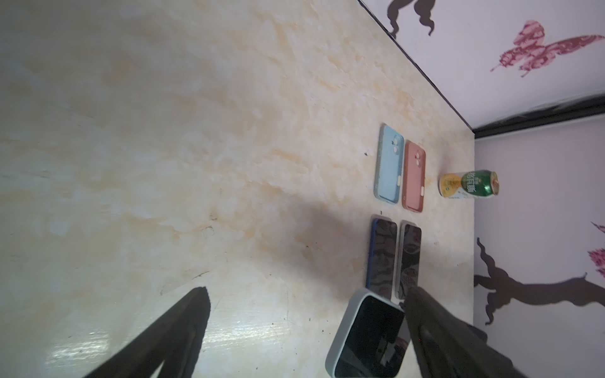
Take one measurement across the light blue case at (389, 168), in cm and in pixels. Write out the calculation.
True size ~ 15.1 cm
Edges: (386, 201), (393, 129)
Size in pixels = sqrt((393 - 386)**2 + (201 - 129)**2) = 72 px
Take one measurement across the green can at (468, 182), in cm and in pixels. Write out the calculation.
True size ~ 6.0 cm
Edges: (468, 172), (469, 197)
Size in pixels = sqrt((469 - 468)**2 + (197 - 172)**2) = 25 px
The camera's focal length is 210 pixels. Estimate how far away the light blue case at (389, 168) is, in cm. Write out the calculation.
Distance from the camera = focal length * true size / size in pixels = 210 * 15.1 / 72 = 44.0 cm
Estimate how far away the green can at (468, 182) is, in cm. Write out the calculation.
Distance from the camera = focal length * true size / size in pixels = 210 * 6.0 / 25 = 50.4 cm
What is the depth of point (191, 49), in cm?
24.9
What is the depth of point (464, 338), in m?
0.07
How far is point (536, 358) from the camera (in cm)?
58.8
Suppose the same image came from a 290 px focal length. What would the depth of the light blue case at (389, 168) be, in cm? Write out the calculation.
Distance from the camera = focal length * true size / size in pixels = 290 * 15.1 / 72 = 60.8 cm
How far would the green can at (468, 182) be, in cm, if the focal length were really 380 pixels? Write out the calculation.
Distance from the camera = focal length * true size / size in pixels = 380 * 6.0 / 25 = 91.2 cm
